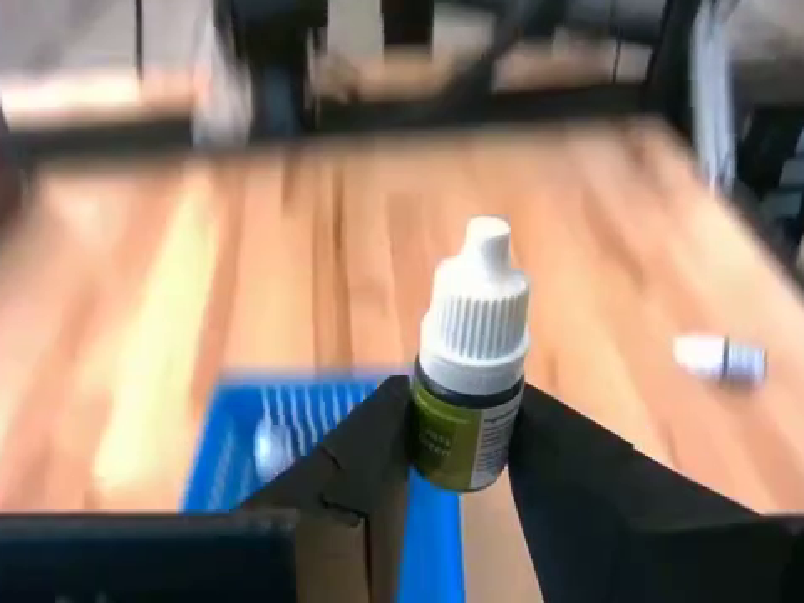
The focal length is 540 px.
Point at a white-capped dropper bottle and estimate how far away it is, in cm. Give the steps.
Position in the image: (476, 337)
Endpoints: (420, 344), (522, 362)
Size in pixels = √((522 − 420)² + (362 − 344)²) = 104 px
Actual size ≈ 1.6 cm
Depth = focal length × actual size ÷ size in pixels = 540 × 1.6 ÷ 104 = 8.3 cm
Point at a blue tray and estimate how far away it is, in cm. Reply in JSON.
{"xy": [305, 402], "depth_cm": 26.7}
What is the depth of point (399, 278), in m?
0.39
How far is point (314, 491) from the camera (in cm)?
6.2
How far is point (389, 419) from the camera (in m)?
0.08
